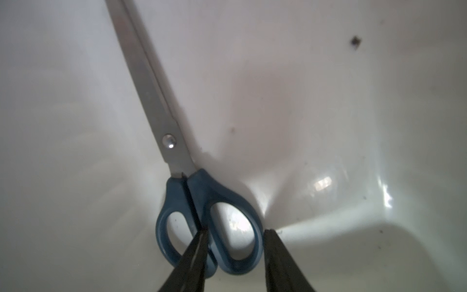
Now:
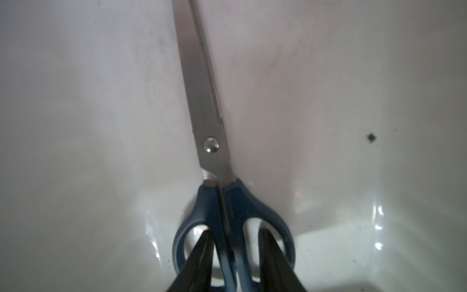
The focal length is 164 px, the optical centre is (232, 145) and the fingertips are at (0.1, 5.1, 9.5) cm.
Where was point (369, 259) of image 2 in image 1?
[381, 194]
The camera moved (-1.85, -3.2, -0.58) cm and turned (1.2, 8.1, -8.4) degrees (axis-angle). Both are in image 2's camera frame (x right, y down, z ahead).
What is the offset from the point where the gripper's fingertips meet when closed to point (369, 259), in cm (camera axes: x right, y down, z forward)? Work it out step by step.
Match in image 1: (381, 194)
Lens distortion: small, but non-square pixels can throw off triangulation
Depth ≈ 9.9 cm
Right of the camera ≈ 8.3 cm
Down from the camera ≈ 6.5 cm
Offset = (right, down, depth) - fingertips = (8.3, 6.5, 9.9) - (0.1, 5.1, 9.5) = (8.2, 1.4, 0.4) cm
Would the fingertips close on that exact spot? no
